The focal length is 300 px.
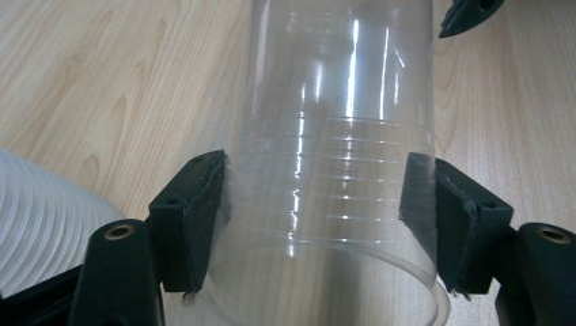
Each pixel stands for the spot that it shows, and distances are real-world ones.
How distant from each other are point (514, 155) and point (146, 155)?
22.1cm

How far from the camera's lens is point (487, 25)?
20.8 centimetres

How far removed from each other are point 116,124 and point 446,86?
0.226m

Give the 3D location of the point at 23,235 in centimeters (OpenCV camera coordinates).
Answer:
(-9.6, 2.6, 10.6)

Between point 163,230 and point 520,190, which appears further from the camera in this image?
point 520,190

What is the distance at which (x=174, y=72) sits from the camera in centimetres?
22.4

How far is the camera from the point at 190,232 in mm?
76

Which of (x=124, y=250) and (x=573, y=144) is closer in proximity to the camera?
(x=124, y=250)

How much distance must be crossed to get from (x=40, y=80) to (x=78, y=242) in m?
0.186

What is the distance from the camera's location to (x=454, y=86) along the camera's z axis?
188 millimetres

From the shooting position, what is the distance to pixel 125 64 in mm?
235

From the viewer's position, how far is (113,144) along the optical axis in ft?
0.658

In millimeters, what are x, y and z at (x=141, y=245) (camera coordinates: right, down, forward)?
(-33, 19, 67)

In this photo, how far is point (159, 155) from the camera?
19.2cm

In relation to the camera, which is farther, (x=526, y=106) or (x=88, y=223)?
(x=526, y=106)

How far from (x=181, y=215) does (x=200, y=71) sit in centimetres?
17.4

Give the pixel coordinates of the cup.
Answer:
(333,169)

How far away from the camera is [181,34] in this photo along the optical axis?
0.798 feet
